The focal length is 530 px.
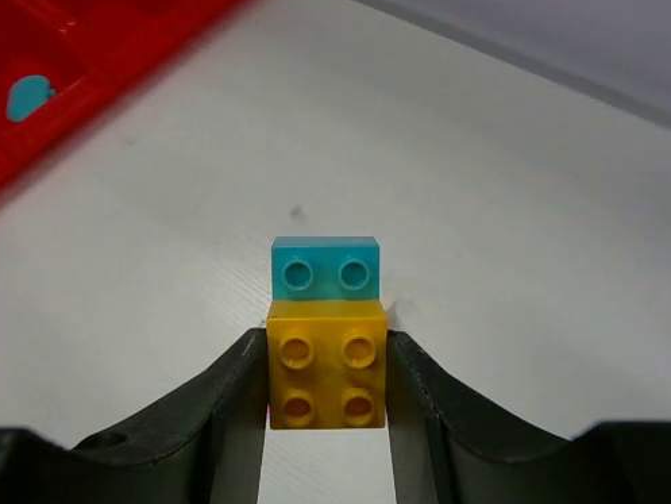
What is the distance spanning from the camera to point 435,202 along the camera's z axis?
1.492ft

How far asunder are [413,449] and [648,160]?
1.516ft

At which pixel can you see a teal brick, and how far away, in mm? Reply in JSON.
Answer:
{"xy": [327, 270], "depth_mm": 151}

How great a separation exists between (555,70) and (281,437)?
43.3cm

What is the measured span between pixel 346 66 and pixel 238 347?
0.467 m

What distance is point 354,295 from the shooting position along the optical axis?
151 millimetres

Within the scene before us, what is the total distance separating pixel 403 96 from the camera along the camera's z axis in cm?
51.7

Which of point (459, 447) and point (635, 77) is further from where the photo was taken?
point (635, 77)

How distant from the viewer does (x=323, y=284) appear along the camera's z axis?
0.151 meters

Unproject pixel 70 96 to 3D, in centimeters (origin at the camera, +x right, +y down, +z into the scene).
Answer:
(-25.1, -14.7, 50.0)

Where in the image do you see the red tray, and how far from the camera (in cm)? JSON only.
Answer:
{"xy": [103, 87], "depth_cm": 51.8}

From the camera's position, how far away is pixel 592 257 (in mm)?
418

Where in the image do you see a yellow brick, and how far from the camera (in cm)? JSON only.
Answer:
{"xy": [327, 372], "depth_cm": 13.7}

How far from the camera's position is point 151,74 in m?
0.563

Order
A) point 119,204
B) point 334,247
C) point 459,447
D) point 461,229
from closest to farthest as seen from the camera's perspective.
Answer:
point 459,447 < point 334,247 < point 461,229 < point 119,204

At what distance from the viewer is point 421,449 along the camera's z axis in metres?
0.082

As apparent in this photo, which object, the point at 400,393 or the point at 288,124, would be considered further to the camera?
the point at 288,124

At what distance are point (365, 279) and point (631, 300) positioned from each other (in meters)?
0.328

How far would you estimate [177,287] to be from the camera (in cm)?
43.5

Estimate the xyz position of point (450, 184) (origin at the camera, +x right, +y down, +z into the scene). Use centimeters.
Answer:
(9.9, -5.8, 46.3)
